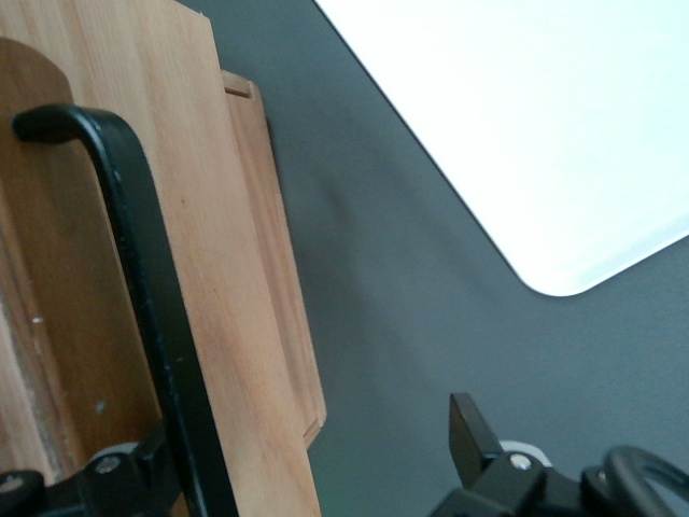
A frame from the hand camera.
est. distance the handle seen at (146, 302) to point (81, 170): 2.3 inches.
camera range to the handle seen at (146, 302): 4.2 inches.
depth to point (565, 260): 12.5 inches.
